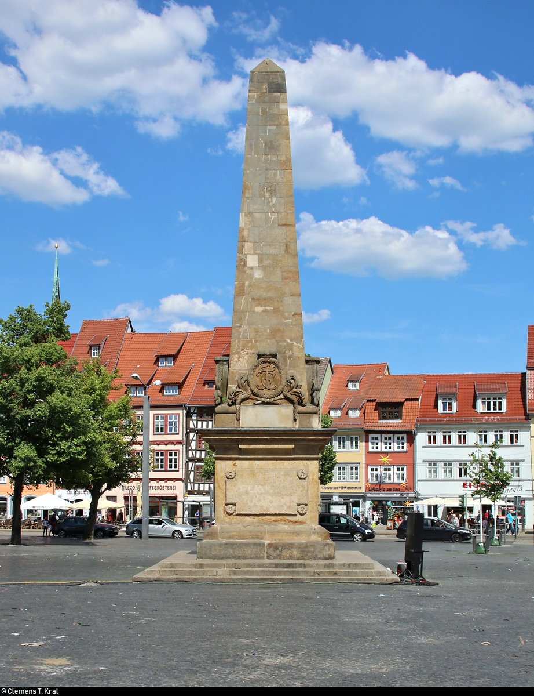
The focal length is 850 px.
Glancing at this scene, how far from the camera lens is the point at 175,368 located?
64375mm

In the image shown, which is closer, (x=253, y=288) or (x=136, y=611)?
(x=136, y=611)

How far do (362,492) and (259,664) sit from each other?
182 feet

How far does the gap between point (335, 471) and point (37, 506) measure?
2318cm

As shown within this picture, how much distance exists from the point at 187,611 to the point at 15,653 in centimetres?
315

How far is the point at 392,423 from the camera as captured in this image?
203 feet

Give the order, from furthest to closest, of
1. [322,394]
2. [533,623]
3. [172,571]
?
[322,394], [172,571], [533,623]

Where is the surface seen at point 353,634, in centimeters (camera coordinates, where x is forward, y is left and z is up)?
(873, -88, -292)

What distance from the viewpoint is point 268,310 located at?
16.2 metres

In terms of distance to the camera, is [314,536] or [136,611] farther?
[314,536]

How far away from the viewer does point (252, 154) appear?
1672cm

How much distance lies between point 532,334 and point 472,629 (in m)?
55.0

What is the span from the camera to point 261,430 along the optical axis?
15102mm

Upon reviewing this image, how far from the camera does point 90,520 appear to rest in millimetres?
39969

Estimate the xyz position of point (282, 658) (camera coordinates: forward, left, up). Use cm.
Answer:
(738, -14, -267)

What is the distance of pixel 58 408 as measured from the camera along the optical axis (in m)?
32.8

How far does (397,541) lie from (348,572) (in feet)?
82.2

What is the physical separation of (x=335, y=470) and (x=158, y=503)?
516 inches

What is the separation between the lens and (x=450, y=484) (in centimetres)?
5981

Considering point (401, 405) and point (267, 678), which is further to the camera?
point (401, 405)

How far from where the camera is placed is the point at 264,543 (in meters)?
14.6

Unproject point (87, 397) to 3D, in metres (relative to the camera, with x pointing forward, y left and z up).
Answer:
(36.19, 7.62, -2.07)

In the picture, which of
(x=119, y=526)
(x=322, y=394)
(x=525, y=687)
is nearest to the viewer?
(x=525, y=687)
